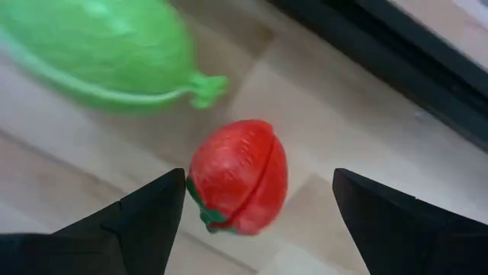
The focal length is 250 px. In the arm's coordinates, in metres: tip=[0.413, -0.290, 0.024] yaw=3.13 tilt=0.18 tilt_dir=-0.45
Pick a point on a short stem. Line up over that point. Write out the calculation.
Short stem: pixel (207, 89)
Going straight down, the gripper lands at: (266, 178)
Error right in the image ~ -0.025 m
Error up in the image ~ 0.038 m
Image right, in the arm's axes = (cos(yaw), sin(yaw)) = (cos(3.13), sin(3.13)) = (-1.000, 0.012)
Image up, in the arm's axes = (-sin(yaw), cos(yaw)) = (-0.012, -1.000)
Move = error right * image right + error up * image up = -0.025 * (-1.000, 0.012) + 0.038 * (-0.012, -1.000) = (0.025, -0.038) m
New position = tip + move = (0.413, -0.290) + (0.025, -0.038) = (0.438, -0.328) m
Distance to move = sqrt(0.025**2 + (-0.038)**2) = 0.045 m
Already lined up (within 0.02 m)? 0.045 >= 0.02, so no
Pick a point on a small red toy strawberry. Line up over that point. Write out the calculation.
Small red toy strawberry: pixel (238, 177)
Going straight down, the gripper lands at: (266, 178)
Error right in the image ~ -0.009 m
Error up in the image ~ 0.009 m
Image right, in the arm's axes = (cos(yaw), sin(yaw)) = (cos(3.13), sin(3.13)) = (-1.000, 0.012)
Image up, in the arm's axes = (-sin(yaw), cos(yaw)) = (-0.012, -1.000)
Move = error right * image right + error up * image up = -0.009 * (-1.000, 0.012) + 0.009 * (-0.012, -1.000) = (0.009, -0.009) m
New position = tip + move = (0.413, -0.290) + (0.009, -0.009) = (0.422, -0.299) m
Distance to move = sqrt(0.009**2 + (-0.009)**2) = 0.013 m
Already lined up (within 0.02 m)? 0.013 < 0.02, so yes
